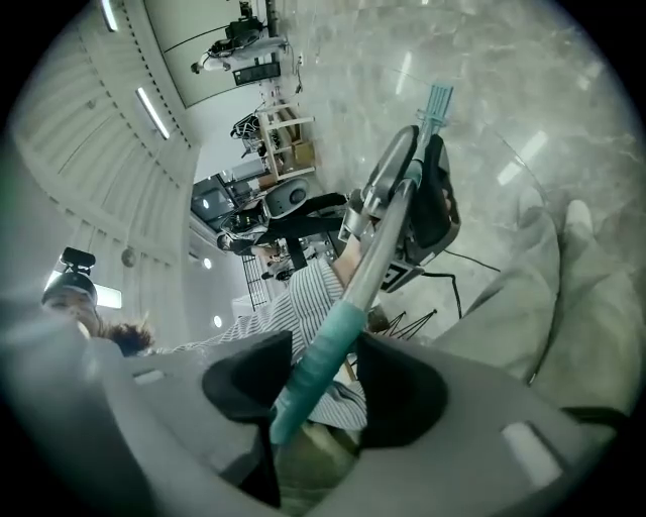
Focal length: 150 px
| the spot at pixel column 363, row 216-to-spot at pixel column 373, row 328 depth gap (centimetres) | 143 |
